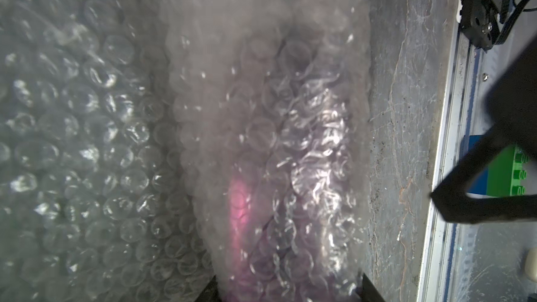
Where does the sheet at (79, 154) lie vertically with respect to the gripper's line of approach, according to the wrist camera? Up by 2.4 inches
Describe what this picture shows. A close view of clear bubble wrap, part of it bundled around something with dark and pink areas, on a worn grey surface, with a black gripper-like part and green and blue blocks at the right.
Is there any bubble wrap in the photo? Yes, there is clear bubble wrap in view.
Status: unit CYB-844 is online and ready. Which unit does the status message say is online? CYB-844
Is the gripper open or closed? It's hard to tell, because the gripper's jaws aren't clearly visible together.
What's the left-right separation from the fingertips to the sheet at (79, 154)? Left by 3.0 inches
